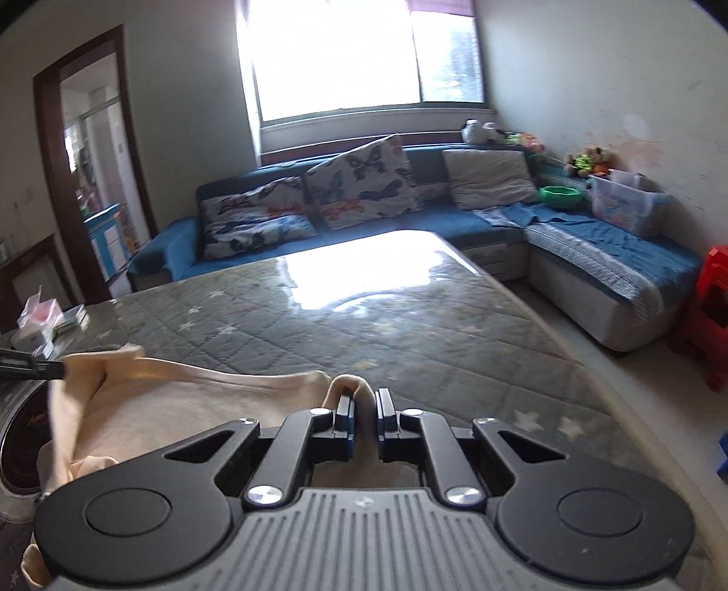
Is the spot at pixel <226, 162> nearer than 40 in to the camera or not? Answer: No.
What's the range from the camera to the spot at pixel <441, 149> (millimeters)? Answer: Roughly 1970 mm.
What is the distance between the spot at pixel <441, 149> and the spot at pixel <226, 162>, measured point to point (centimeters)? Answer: Somewhere around 138.2 cm.
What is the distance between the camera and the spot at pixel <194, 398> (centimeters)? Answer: I'd say 28.8 cm.
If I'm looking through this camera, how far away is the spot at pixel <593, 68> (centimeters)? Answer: 130.5 cm.
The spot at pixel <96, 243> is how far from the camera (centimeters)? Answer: The camera is 234.3 cm from the spot at pixel <96, 243>.
